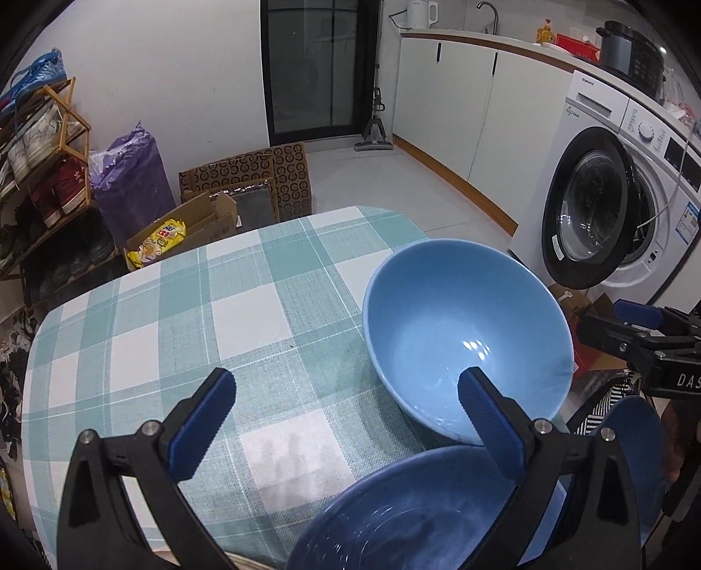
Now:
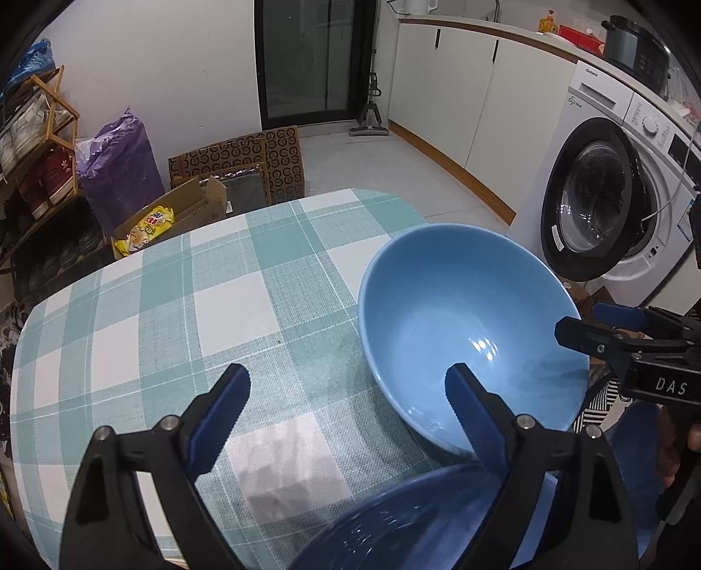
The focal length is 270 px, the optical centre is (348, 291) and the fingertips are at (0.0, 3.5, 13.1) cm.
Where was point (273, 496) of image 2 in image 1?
[284, 486]
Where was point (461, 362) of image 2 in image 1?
[474, 366]
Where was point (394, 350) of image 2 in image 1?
[397, 353]
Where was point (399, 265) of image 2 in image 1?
[401, 276]
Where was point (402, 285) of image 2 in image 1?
[402, 294]
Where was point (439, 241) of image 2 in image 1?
[435, 255]
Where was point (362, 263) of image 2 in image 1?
[366, 275]
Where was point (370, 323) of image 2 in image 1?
[374, 329]
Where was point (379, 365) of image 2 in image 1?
[384, 368]
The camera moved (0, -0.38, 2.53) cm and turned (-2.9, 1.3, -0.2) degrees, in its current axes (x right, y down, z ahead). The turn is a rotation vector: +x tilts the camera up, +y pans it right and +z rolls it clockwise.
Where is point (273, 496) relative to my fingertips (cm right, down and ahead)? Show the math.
In image 1: (284, 486)
Lens distortion: too large to triangulate
Depth by eye ≈ 14.8 cm
Right of the camera ≈ -5.4 cm
Down from the camera ≈ 14.9 cm
Offset = (right, down, depth) - fingertips = (-5.4, 14.9, 14.8) - (0.0, 3.5, 13.1) = (-5.4, 11.4, 1.7) cm
Between the fingers? no
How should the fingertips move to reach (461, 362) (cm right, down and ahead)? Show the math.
In image 1: (474, 366)
Lens distortion: too large to triangulate
Depth by eye ≈ 21.3 cm
Right of the camera ≈ 9.8 cm
Down from the camera ≈ 6.2 cm
Offset = (right, down, depth) - fingertips = (9.8, 6.2, 21.3) - (0.0, 3.5, 13.1) = (9.8, 2.7, 8.2) cm
Between the fingers? no
